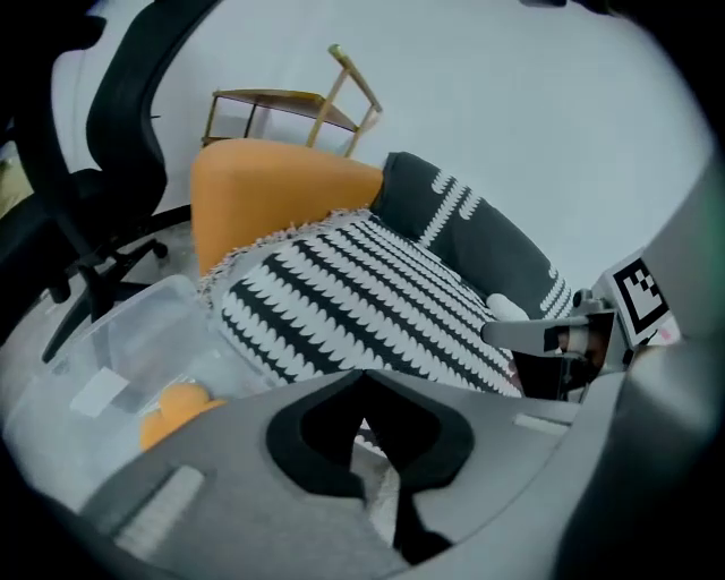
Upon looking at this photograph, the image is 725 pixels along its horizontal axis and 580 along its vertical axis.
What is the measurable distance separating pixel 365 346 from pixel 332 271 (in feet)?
0.437

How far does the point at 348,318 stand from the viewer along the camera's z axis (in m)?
0.239

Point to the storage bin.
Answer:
[148, 327]

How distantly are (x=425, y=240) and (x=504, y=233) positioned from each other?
298 millimetres

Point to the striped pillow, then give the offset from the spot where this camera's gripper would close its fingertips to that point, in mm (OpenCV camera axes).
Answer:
[352, 300], offset (-24, -34, 151)

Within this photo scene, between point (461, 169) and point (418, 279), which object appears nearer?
point (418, 279)

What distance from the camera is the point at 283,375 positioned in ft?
0.605

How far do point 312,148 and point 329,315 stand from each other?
0.981 feet

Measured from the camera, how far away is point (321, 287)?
0.254 metres

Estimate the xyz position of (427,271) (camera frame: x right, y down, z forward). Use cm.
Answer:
(17.3, -4.5, 44.6)

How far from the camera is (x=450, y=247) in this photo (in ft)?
1.868

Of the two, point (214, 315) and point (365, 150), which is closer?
point (214, 315)

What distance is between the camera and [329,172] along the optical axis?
0.291 metres

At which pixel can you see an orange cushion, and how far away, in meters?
(273, 194), 0.206 meters

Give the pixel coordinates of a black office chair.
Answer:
[103,171]

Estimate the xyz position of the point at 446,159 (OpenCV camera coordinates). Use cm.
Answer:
(30.6, -47.5, 50.7)

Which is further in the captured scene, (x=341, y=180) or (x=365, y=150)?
(x=365, y=150)

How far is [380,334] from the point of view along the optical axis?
241 mm

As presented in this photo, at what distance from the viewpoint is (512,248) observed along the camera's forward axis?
0.505 m

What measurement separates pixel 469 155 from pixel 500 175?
0.440 ft

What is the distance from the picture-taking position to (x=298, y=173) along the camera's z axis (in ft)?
0.737
